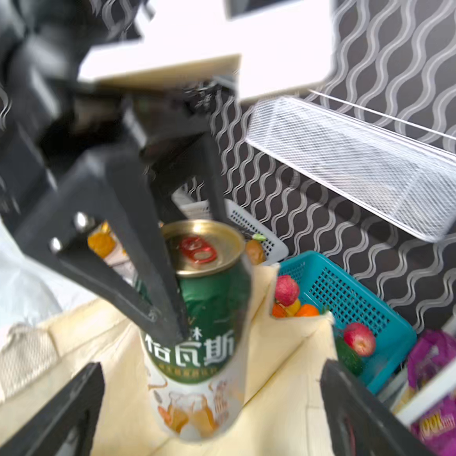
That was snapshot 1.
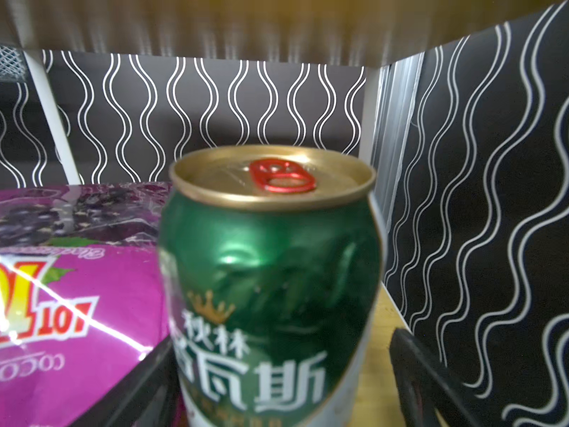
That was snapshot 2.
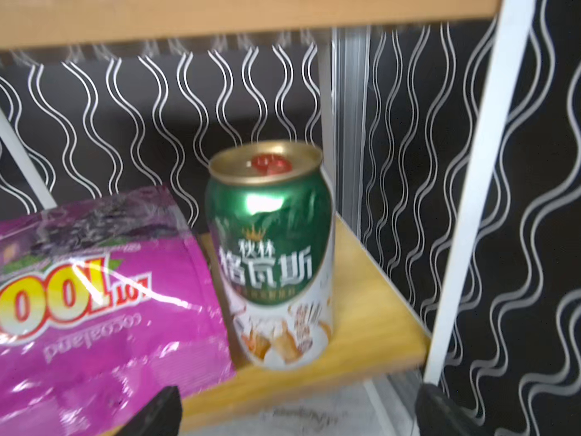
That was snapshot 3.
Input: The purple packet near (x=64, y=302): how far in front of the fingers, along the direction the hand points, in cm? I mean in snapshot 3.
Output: 5.4
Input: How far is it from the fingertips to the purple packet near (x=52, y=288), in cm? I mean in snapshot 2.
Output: 9.3
